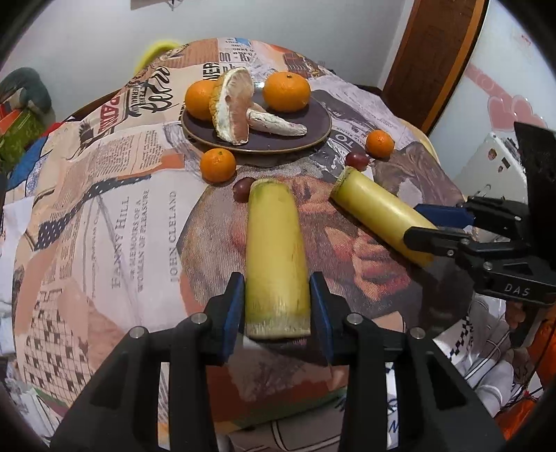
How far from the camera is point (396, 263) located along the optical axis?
154 millimetres

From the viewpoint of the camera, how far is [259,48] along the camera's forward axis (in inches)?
19.59

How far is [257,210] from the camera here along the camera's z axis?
14.1 centimetres

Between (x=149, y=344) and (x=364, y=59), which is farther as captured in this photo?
(x=364, y=59)

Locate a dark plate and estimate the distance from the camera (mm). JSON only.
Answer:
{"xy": [313, 139], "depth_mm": 229}

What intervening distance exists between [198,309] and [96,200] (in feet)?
0.488

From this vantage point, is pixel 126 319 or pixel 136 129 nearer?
pixel 126 319

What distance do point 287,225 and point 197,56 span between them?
582 mm

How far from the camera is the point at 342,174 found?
0.564 feet

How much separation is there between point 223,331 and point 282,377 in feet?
0.222

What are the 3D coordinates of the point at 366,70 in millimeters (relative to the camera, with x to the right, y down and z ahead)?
(903, -1589, 1646)

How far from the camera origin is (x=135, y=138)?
0.672 feet

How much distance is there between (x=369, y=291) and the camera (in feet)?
0.459

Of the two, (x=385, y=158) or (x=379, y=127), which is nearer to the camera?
(x=385, y=158)

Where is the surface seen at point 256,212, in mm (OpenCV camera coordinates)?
(-15, -7, 141)

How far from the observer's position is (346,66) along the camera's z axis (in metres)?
1.558

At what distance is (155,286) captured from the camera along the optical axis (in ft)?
0.409

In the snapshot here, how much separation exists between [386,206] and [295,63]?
0.532m
